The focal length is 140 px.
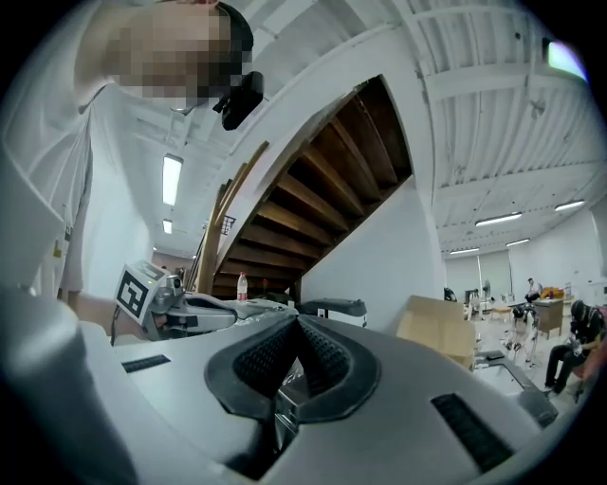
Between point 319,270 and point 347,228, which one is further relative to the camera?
point 319,270

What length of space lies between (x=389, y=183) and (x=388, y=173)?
16.5cm

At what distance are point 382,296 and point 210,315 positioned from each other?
1643 millimetres

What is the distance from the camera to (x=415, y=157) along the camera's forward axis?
3.244ft

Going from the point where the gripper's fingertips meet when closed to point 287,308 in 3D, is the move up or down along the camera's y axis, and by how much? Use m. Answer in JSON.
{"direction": "down", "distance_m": 0.379}

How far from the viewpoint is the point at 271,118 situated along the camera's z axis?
0.816m

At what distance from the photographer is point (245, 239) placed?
1.182 m

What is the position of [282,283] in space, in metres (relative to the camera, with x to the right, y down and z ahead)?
(-0.297, 0.600, 2.106)

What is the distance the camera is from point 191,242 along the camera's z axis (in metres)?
4.208

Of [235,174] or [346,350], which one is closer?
[346,350]

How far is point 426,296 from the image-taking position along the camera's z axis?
44.36 inches

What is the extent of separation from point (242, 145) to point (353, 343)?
1414mm

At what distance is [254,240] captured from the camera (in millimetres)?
1244

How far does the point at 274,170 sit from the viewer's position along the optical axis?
0.917m

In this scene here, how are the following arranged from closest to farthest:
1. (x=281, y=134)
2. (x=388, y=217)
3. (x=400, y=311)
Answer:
(x=281, y=134) < (x=400, y=311) < (x=388, y=217)

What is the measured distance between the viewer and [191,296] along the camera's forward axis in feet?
0.695

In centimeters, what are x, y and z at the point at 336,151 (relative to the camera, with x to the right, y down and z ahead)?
(26.0, -70.5, 96.0)

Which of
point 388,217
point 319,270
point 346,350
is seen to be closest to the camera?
point 346,350

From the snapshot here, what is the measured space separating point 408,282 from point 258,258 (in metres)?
1.598

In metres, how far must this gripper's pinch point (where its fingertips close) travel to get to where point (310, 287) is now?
1.966

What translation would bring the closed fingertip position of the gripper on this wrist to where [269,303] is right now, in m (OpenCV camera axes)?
(-0.228, 0.386, 0.889)

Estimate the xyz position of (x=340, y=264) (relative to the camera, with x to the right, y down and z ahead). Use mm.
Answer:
(490, 262, 1754)

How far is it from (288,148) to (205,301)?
39.30 inches

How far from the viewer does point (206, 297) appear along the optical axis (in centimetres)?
22.5

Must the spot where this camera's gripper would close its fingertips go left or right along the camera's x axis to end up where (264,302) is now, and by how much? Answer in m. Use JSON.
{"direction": "left", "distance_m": 0.274}

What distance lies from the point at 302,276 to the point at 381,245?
118.1cm
